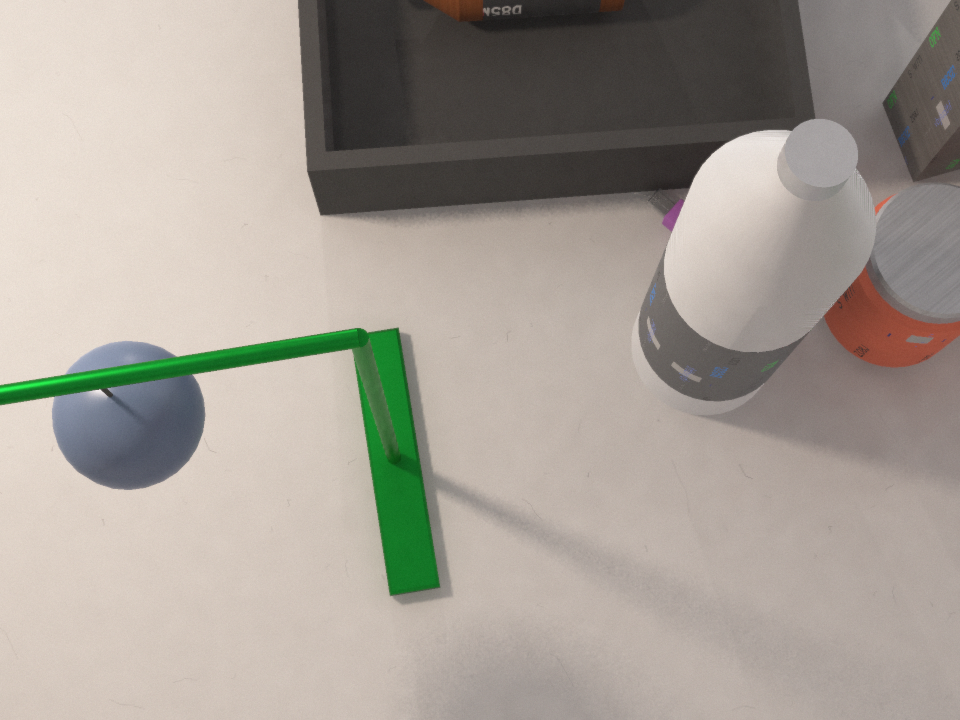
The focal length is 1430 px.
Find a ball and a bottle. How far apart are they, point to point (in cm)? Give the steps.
Ball: at (129, 422), depth ≈ 60.6 cm
Bottle: at (753, 264), depth ≈ 63.2 cm
Gap in the image plane ≈ 27.9 cm
Depth gap = 63.2 - 60.6 = 2.6 cm
Total distance = √(gap in the image plane² + depth gap²) = √(27.9² + 2.6²) = 28.0 cm
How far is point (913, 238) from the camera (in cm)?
78.8
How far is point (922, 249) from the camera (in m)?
0.787
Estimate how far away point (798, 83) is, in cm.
84.5
